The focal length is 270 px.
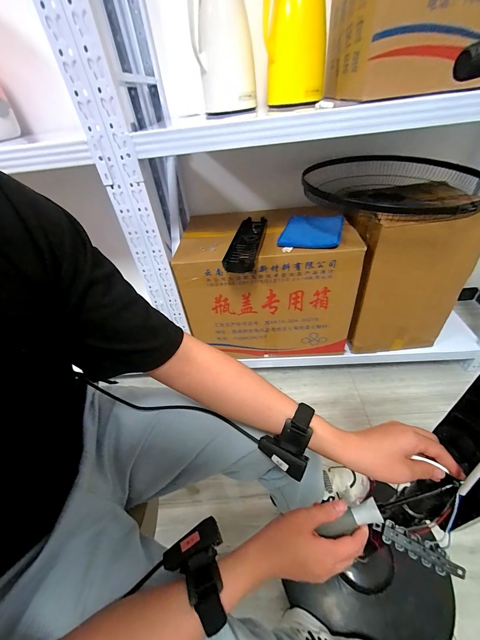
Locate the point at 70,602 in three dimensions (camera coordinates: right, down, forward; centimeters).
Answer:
(-18.9, 31.4, 29.7)

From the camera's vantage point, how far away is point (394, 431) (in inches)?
12.44

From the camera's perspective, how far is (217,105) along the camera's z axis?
95.5 centimetres

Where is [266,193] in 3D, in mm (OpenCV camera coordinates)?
(104, -503, 1058)

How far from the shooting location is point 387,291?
88.6 cm

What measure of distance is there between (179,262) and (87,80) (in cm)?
43.7

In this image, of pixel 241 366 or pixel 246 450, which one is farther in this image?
pixel 246 450

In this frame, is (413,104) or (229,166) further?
(229,166)

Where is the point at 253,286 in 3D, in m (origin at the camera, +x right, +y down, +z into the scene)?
(0.044, -0.106, 0.846)

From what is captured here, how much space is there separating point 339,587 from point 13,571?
717mm

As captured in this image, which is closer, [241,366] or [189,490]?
[241,366]

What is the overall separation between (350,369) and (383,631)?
767 mm

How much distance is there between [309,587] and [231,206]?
1.238m

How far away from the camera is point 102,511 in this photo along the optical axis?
376 mm

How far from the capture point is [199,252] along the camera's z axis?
33.23 inches

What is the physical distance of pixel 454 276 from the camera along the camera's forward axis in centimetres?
77.4

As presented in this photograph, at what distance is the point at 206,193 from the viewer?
108.9 centimetres

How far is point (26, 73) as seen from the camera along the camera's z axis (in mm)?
879

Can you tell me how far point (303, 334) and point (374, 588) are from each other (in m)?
0.689

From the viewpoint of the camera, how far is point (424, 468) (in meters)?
0.316

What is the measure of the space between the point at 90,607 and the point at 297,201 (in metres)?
1.144

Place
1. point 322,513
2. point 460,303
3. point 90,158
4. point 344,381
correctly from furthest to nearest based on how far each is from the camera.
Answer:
point 460,303 > point 344,381 > point 90,158 > point 322,513

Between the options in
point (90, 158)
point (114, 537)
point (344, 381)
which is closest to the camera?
point (114, 537)
